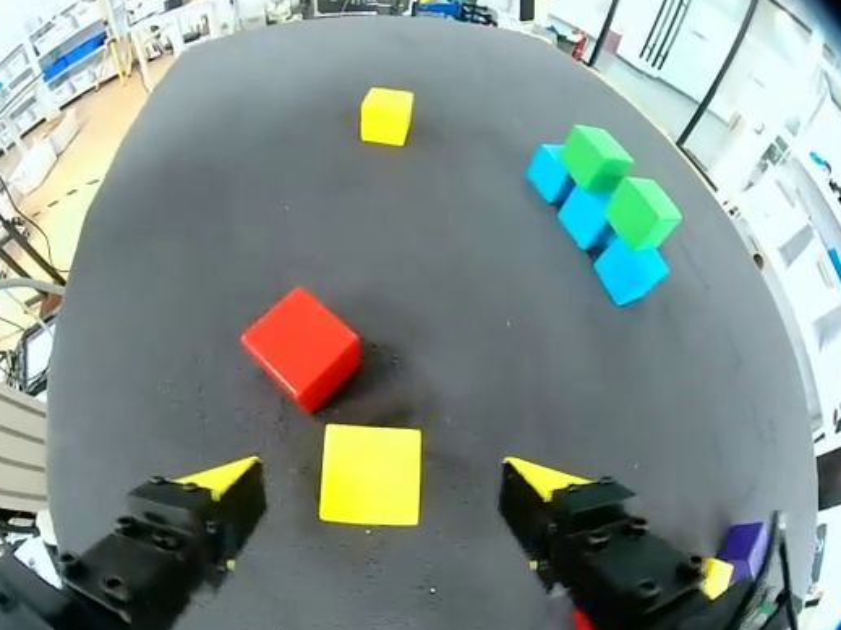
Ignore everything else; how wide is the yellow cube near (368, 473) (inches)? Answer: about 1.1 in
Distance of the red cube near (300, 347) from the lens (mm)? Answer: about 109 mm
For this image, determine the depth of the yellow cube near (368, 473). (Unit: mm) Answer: about 93 mm
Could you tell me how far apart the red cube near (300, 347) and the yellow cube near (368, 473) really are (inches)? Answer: about 1.8 in
